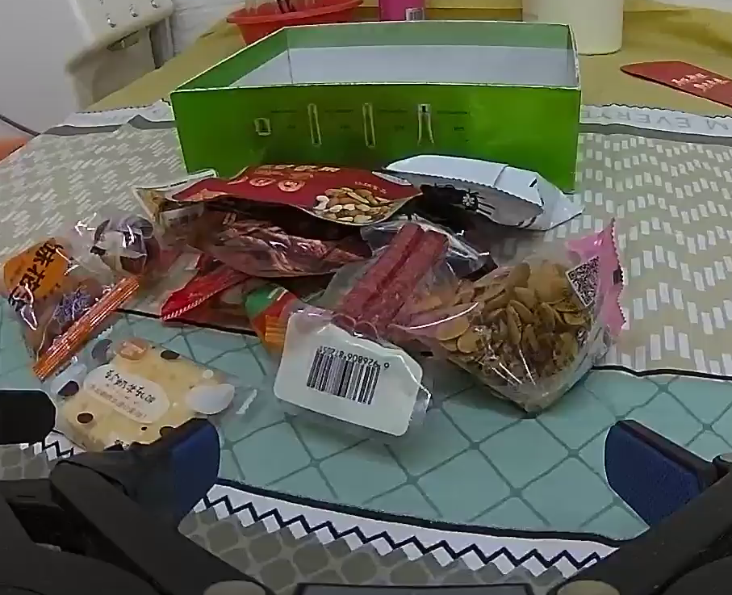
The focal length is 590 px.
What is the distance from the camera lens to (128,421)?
0.225 m

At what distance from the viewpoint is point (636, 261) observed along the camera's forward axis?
11.63 inches

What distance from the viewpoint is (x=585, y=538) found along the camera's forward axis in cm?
17.6

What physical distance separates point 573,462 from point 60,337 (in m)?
0.245

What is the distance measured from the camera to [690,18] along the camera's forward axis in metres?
0.673

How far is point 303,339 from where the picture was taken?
0.222m

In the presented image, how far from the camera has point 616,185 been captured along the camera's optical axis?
14.49 inches

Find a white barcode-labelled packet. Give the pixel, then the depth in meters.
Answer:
(345,375), 0.212 meters

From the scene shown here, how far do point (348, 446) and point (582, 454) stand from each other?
0.087 meters

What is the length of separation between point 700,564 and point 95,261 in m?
0.302

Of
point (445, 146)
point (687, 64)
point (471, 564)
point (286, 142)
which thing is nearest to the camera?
point (471, 564)

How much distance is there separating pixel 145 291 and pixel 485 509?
8.75 inches

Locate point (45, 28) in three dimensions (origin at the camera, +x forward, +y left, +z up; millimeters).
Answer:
(728, 479, 385)

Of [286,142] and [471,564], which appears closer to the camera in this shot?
[471,564]

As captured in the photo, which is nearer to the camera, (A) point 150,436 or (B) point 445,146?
(A) point 150,436

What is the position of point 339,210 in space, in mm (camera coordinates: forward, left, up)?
(303, 14, 44)

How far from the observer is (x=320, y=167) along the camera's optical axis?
1.194 feet

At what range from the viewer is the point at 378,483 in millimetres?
207
